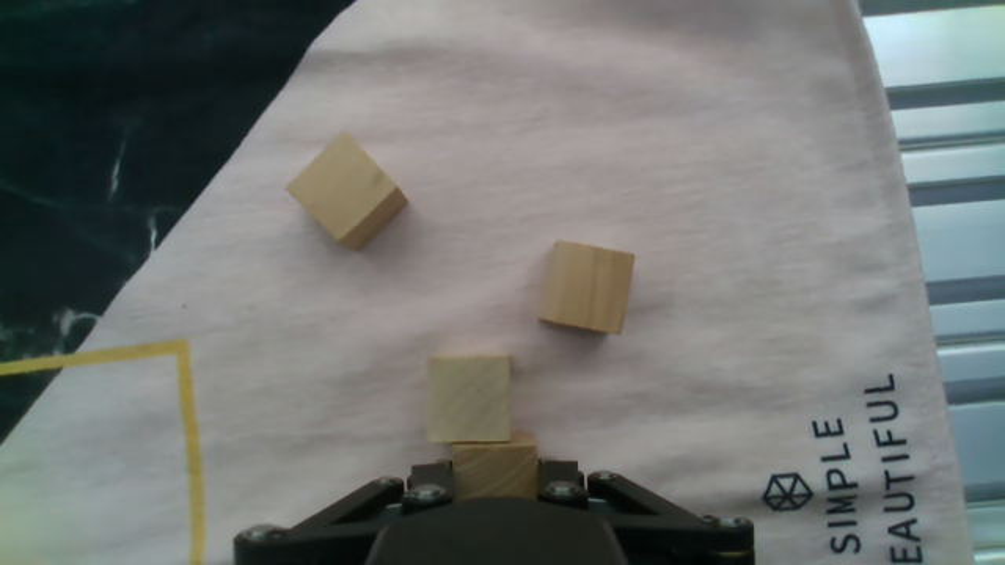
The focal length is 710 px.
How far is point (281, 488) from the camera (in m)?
0.279
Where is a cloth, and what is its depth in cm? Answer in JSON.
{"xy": [705, 187], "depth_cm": 28.6}
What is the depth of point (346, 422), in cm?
28.1
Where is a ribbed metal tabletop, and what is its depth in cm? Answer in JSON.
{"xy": [942, 173], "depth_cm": 28.8}
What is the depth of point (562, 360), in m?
0.282
